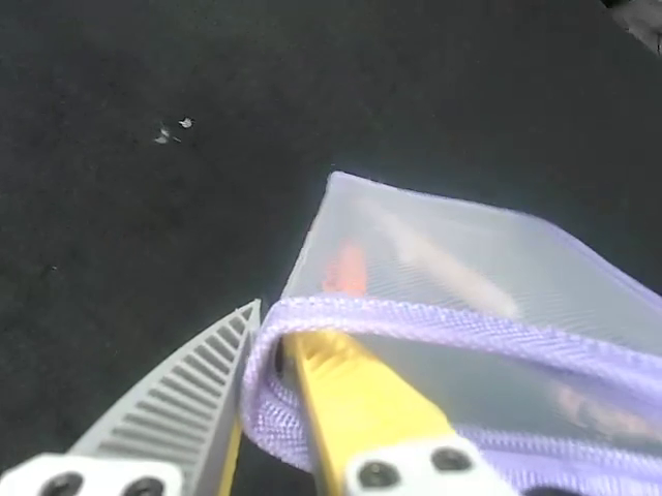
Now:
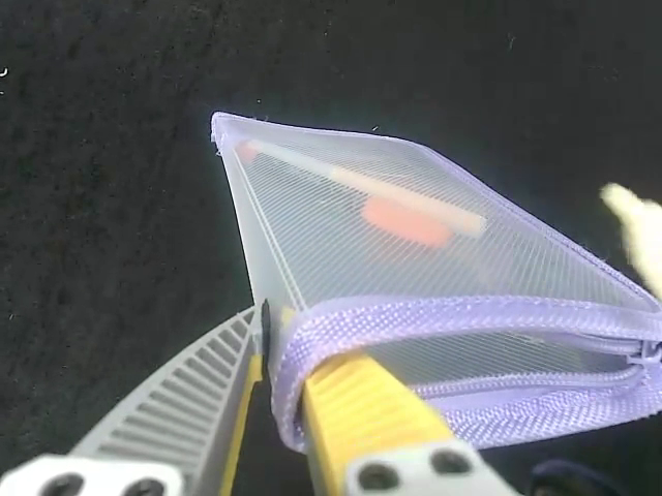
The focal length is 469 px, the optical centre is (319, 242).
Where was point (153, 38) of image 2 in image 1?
[327, 122]
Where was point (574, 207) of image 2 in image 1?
out of view
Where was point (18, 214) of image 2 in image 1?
[153, 251]
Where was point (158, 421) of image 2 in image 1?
on the gripper
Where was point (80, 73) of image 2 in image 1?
[252, 135]
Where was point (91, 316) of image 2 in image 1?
hidden
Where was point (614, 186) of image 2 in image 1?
out of view
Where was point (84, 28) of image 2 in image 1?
[268, 95]
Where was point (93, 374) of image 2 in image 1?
hidden
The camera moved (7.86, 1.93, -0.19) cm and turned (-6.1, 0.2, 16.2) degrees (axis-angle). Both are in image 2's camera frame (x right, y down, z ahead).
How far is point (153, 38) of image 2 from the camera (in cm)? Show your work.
Match in image 1: (327, 122)
Lens distortion: small
With the camera's turn undone = (327, 122) rotated by (6.1, -0.2, -16.2) degrees = (284, 71)
Parallax in x = 284 - 153 = 131 px
Pixels from centre = 284 - 319 = -35 px
Depth = (focal length * move right - pixels from centre * move ahead) / parallax = (469 * 7.86 - (-35) * (-0.19)) / 131 = (3686.34 - 6.65) / 131 = 3679.69 / 131 = 28.1 cm
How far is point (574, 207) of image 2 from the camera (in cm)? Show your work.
Match in image 1: out of view, so can't triangulate
Depth by eye ≈ 33.2 cm
